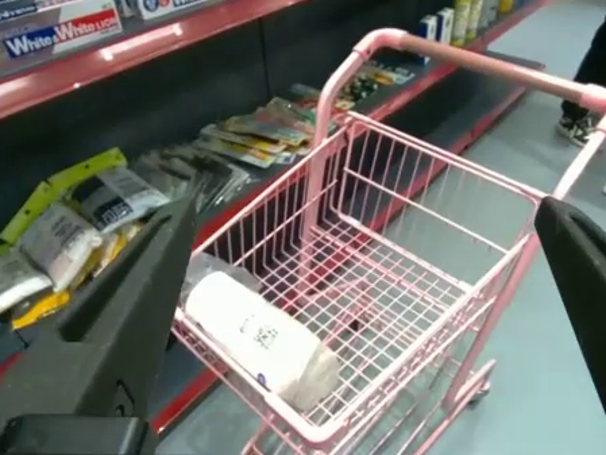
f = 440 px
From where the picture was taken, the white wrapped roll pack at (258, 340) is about 48.4 centimeters away.
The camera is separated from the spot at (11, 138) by 89.2 centimeters.
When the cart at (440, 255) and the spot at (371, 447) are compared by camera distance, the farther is the cart at (440, 255).
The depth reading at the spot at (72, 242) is 90.1 centimeters.
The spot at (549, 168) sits 176.4 centimeters from the camera.
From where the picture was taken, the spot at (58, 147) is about 96.4 centimeters away.
